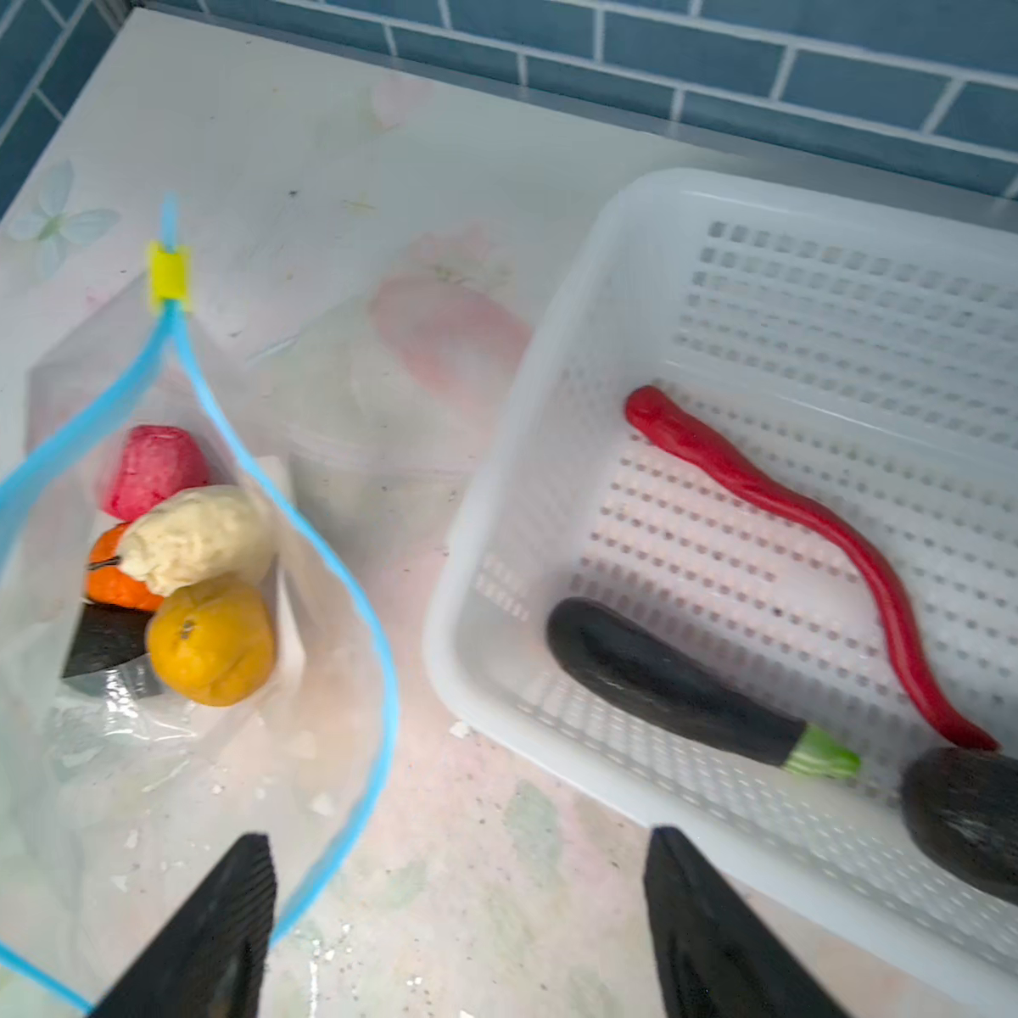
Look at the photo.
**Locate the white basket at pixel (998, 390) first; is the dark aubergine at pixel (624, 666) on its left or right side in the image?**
left

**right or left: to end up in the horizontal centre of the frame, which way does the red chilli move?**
left

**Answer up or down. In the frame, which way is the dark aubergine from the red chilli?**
down

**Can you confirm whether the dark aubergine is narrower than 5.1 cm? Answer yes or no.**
yes

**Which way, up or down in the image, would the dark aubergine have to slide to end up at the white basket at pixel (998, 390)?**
up

